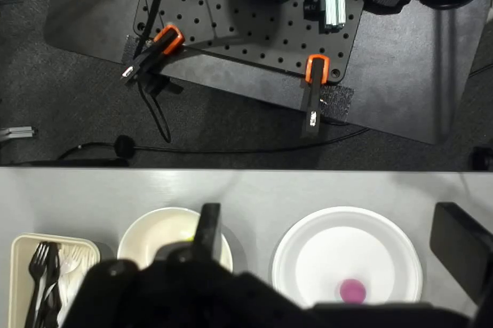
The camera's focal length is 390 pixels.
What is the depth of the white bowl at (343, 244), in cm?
59.3
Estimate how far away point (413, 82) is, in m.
0.625
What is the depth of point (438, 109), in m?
0.626
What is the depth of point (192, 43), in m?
0.653
